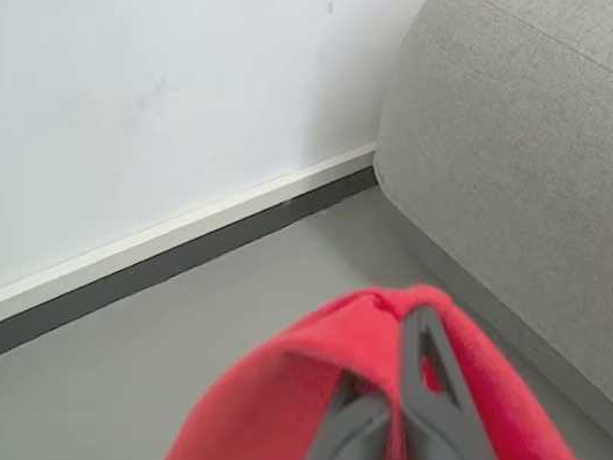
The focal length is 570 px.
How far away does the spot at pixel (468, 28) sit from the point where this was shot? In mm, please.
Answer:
From the viewpoint of this photo, the spot at pixel (468, 28) is 485 mm away.
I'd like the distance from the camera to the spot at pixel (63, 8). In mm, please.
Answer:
Seen from the camera, the spot at pixel (63, 8) lies at a depth of 452 mm.
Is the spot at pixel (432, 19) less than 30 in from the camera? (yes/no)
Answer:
yes
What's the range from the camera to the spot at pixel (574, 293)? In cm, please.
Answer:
The spot at pixel (574, 293) sits 43.7 cm from the camera.
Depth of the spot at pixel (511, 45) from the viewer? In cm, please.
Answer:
The spot at pixel (511, 45) has a depth from the camera of 45.5 cm.
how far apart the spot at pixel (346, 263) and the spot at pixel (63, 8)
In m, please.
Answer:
The distance of the spot at pixel (346, 263) from the spot at pixel (63, 8) is about 0.377 m.
